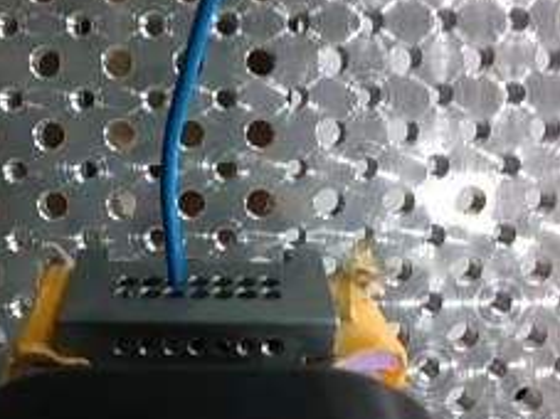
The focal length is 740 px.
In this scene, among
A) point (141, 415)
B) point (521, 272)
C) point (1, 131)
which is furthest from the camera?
point (521, 272)

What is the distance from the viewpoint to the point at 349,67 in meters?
0.214

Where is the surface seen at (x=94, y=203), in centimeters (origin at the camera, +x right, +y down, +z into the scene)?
(-5.3, -0.2, 21.0)

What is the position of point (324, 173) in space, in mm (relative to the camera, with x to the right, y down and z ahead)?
(13, -10, 217)

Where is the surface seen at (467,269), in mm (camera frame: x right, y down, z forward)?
(55, 18, 225)

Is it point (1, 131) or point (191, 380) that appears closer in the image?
point (191, 380)

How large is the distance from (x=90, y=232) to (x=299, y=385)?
0.141 m

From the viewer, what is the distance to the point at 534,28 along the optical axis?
21.9 centimetres

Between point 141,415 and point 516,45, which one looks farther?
point 516,45

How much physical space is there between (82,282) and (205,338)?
2.3 cm

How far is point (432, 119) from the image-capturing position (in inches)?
8.61

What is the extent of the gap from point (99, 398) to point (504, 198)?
0.169 m

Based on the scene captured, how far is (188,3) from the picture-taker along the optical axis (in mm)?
207

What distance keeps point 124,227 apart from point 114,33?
5.5 centimetres

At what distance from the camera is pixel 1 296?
8.26 inches

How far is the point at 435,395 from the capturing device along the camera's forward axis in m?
0.228

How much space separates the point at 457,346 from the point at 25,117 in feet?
0.471

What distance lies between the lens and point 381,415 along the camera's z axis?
0.081 metres

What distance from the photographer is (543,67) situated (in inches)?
8.68

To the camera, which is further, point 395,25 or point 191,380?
point 395,25

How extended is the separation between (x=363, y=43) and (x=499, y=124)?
0.149 feet

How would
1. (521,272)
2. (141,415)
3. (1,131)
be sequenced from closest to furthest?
(141,415) < (1,131) < (521,272)

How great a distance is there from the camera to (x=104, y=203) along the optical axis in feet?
0.690
